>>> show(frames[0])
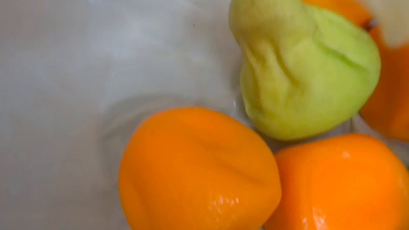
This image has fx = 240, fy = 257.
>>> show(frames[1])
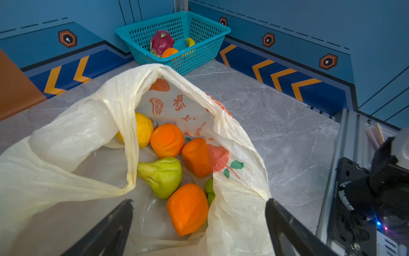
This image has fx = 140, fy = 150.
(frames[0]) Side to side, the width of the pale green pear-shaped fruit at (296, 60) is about 7.6 cm.
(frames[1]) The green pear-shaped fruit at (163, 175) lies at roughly 25.4 cm from the camera.
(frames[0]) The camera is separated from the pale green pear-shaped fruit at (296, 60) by 11.5 cm.
